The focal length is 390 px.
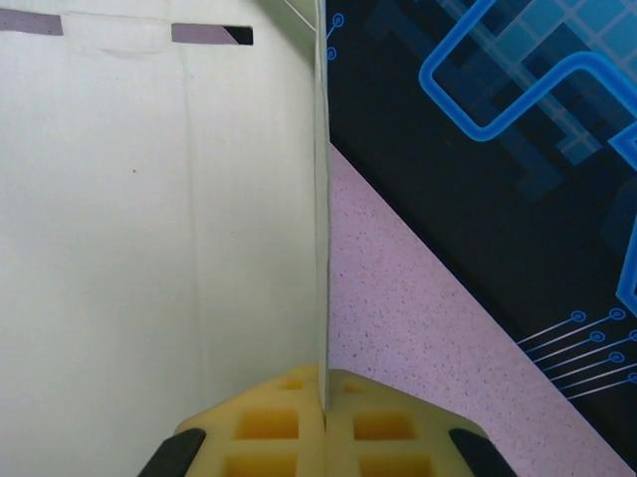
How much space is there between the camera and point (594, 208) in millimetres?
469

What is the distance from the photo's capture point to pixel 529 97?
0.46m

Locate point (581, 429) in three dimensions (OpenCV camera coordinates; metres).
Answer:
(0.364, 0.261, 0.536)

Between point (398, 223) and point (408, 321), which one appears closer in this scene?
point (408, 321)

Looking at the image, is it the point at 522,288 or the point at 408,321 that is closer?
the point at 408,321

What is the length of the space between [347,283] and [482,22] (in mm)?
344

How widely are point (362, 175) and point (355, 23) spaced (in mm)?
210

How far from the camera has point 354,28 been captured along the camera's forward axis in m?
0.53

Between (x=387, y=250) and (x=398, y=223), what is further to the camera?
(x=398, y=223)

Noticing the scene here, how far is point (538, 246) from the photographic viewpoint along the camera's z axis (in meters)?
0.52

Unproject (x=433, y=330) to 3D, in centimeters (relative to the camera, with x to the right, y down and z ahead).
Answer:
(13.8, 10.7, 47.5)

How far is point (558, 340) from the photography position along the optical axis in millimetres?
555

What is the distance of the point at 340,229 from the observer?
48.4 cm

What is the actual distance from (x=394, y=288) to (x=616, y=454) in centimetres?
41.9

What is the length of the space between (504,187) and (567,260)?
12.8 cm

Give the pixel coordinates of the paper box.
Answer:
[149,219]

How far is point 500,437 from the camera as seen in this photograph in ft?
1.43

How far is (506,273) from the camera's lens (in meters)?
0.56
